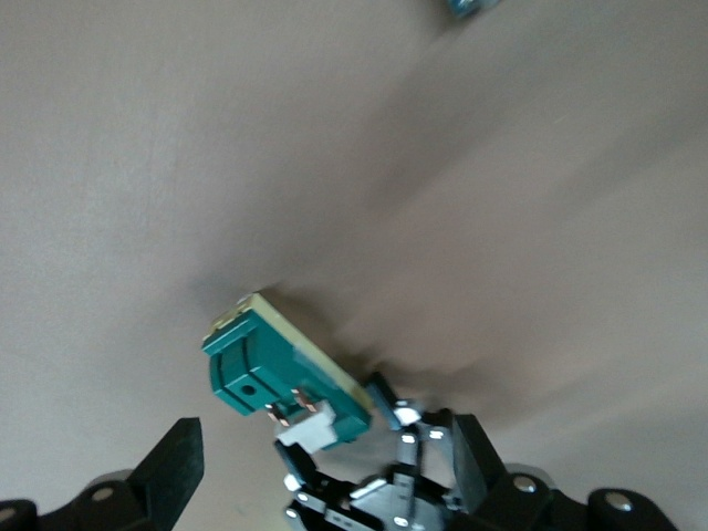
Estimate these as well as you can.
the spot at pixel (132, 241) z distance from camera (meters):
0.25
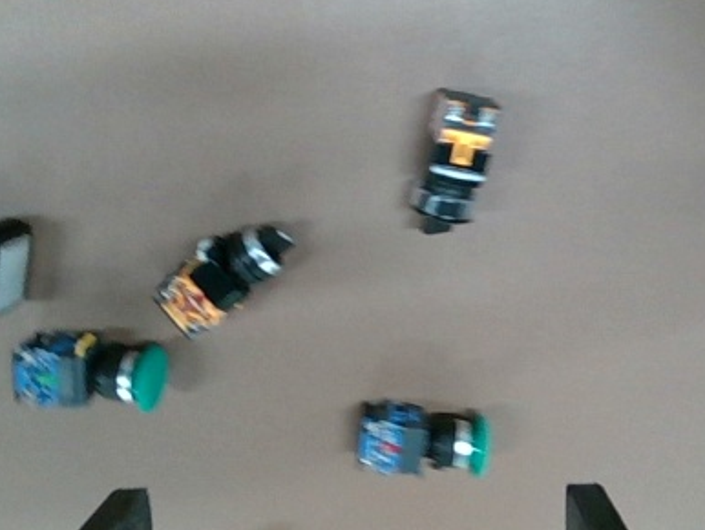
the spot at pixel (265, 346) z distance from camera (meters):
0.44
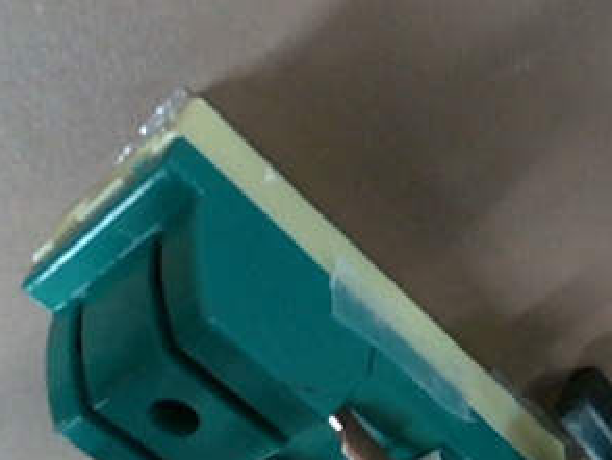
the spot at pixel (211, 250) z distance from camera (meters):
0.13
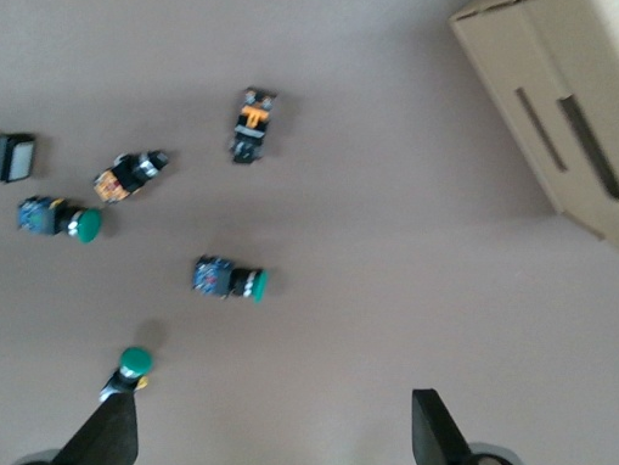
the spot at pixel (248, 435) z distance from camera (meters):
0.63
